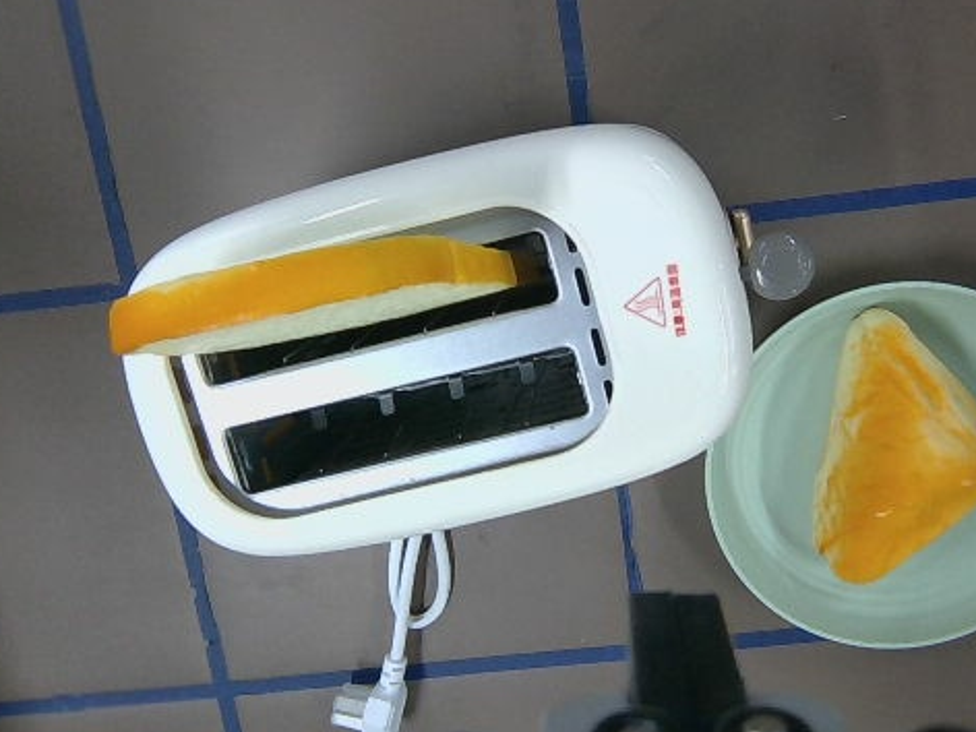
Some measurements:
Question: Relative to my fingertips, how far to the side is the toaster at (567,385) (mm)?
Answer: left by 25 mm

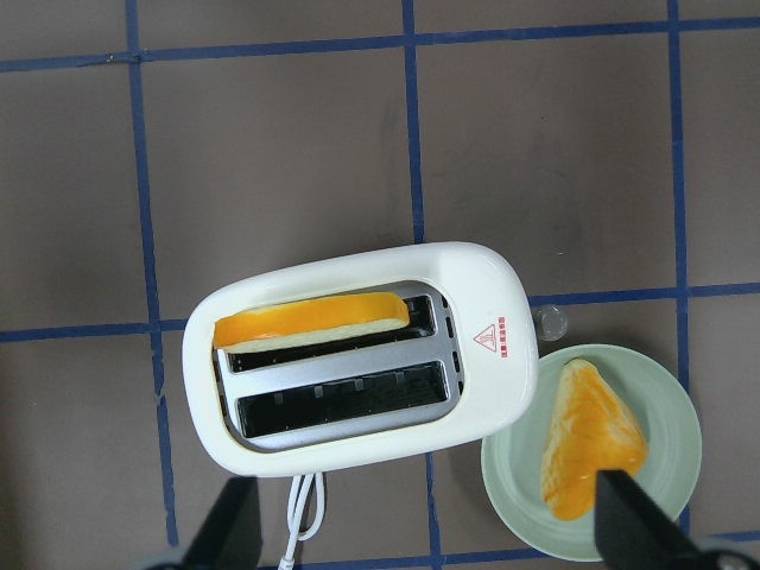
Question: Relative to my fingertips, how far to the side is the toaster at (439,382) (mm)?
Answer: right by 24 mm

